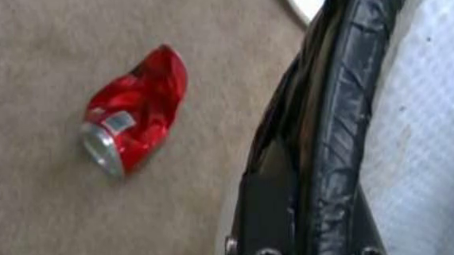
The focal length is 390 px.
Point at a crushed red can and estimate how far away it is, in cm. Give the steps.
Pixel: (135, 110)
Endpoints: (111, 82), (166, 136)
Span in pixels = sqrt((166 - 111)**2 + (136 - 82)**2) = 77 px
True span ~ 7.8 cm
Distance from the camera = focal length * true span / span in pixels = 390 * 7.8 / 77 = 39.5 cm
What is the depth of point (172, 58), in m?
0.441
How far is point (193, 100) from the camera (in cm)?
50.0
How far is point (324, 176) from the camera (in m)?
0.090
